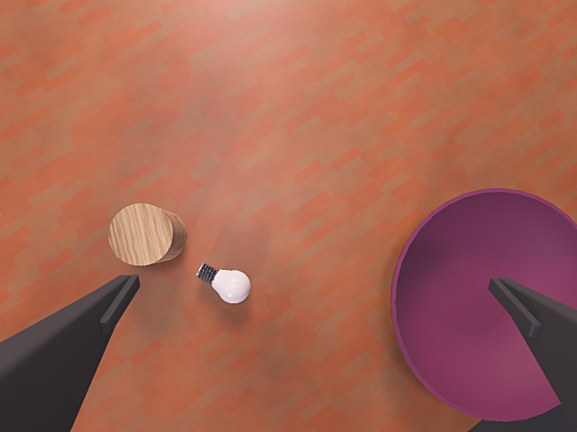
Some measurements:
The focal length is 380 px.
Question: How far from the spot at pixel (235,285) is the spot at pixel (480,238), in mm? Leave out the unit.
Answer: 210

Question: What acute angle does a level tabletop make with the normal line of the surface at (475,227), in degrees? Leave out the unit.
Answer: 55

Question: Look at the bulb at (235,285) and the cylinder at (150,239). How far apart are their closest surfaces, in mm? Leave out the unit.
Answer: 21

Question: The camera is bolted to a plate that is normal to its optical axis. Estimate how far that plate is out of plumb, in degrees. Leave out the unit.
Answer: 83

